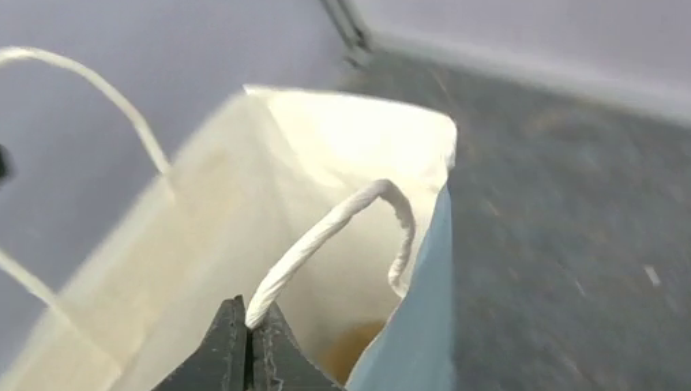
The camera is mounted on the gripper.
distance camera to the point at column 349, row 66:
34in
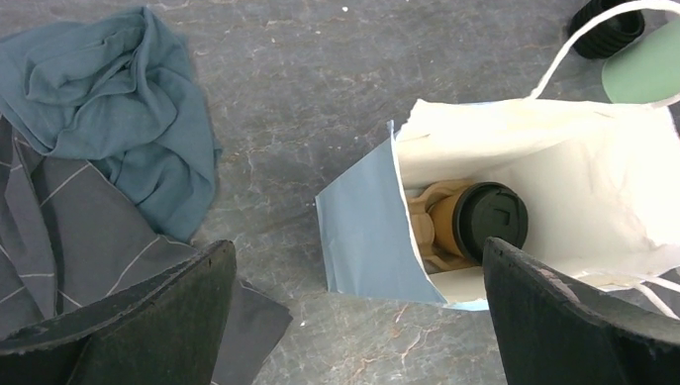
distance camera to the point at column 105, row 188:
15in
